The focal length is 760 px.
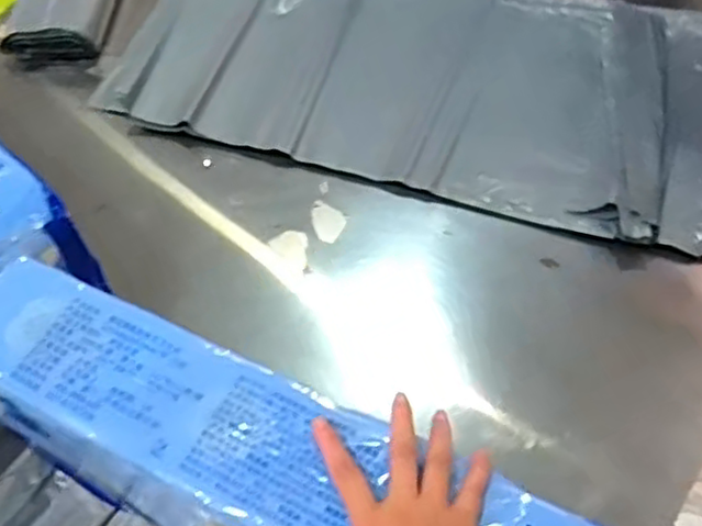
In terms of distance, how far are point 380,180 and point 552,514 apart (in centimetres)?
51.0

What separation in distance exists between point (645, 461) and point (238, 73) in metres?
0.679

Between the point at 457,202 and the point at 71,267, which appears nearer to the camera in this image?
the point at 71,267

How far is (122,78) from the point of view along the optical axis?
105.0 centimetres

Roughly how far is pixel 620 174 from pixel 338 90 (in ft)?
1.204

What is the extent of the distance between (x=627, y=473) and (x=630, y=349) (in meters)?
0.133

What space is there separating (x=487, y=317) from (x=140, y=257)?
38.8cm

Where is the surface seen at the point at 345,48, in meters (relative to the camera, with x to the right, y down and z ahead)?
(-0.010, -0.288, 1.046)

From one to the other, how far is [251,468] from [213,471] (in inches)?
1.01

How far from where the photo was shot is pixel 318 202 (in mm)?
916

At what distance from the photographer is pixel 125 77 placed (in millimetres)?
1050

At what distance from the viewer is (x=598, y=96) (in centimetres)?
96.4

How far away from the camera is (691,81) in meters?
0.986

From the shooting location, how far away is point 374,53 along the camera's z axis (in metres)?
1.035

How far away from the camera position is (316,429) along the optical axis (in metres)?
0.524

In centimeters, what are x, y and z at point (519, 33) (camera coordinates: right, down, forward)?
(22.1, -30.5, 105.0)

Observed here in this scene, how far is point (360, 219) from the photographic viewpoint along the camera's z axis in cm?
90.4

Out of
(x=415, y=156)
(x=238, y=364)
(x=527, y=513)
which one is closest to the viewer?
(x=527, y=513)

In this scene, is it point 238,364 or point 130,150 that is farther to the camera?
point 130,150

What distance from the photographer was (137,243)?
0.851m

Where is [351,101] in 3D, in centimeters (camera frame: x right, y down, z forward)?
(-0.3, -20.8, 100.0)

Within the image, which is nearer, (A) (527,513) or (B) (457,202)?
(A) (527,513)

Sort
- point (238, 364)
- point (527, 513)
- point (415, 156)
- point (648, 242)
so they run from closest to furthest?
point (527, 513) < point (238, 364) < point (648, 242) < point (415, 156)
